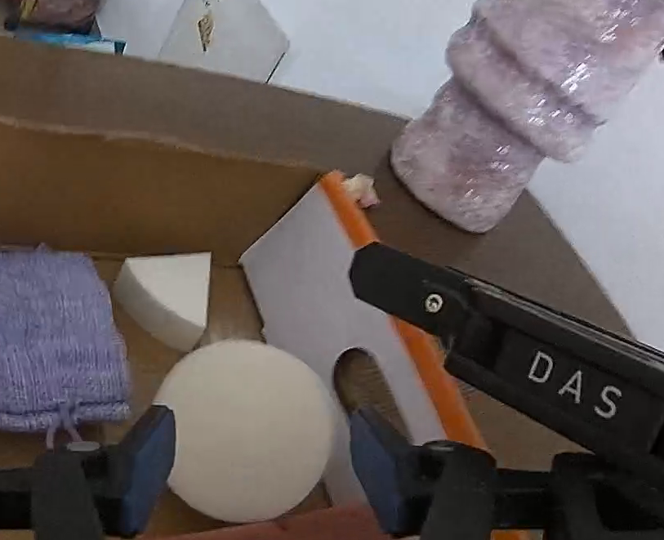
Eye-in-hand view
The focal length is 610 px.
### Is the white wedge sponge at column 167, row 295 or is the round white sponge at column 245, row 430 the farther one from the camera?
white wedge sponge

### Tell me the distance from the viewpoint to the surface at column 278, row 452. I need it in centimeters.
19.5

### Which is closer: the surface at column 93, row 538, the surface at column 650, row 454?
surface at column 93, row 538

